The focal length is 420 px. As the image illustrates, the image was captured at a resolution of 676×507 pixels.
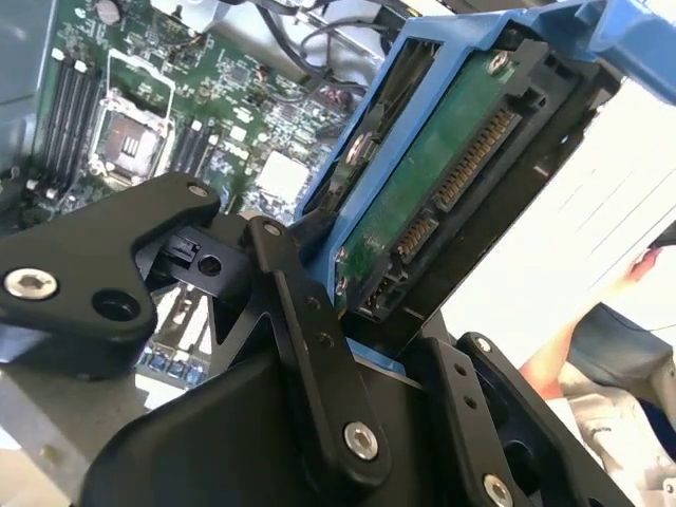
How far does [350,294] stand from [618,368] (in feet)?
3.687

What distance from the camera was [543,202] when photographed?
0.521m

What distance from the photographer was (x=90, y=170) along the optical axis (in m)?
0.470

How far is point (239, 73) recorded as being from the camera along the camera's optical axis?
0.424m

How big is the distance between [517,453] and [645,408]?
110.5 centimetres

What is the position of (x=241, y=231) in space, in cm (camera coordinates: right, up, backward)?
(-2.6, 0.5, -11.3)

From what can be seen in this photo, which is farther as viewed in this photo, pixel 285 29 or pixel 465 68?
pixel 285 29

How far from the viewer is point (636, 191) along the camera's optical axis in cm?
51.5

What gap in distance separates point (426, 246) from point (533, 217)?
487 millimetres

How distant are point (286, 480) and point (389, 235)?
65mm

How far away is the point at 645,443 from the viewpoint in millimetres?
838

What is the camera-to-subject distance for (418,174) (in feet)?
0.358

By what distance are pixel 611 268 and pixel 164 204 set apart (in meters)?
0.654

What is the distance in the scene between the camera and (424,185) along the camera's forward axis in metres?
0.105

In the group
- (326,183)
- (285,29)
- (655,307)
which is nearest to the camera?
(326,183)

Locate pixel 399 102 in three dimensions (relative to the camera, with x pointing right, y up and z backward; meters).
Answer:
(0.022, 0.050, -0.142)

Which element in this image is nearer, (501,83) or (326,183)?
(501,83)

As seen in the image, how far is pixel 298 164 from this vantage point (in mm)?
467

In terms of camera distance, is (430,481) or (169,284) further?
(169,284)

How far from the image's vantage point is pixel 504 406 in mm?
107

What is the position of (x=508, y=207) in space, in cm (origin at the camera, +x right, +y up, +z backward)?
(4.0, 1.0, -9.7)

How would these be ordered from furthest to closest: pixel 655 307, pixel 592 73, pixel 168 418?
pixel 655 307 → pixel 592 73 → pixel 168 418

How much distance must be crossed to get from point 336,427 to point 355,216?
0.245ft
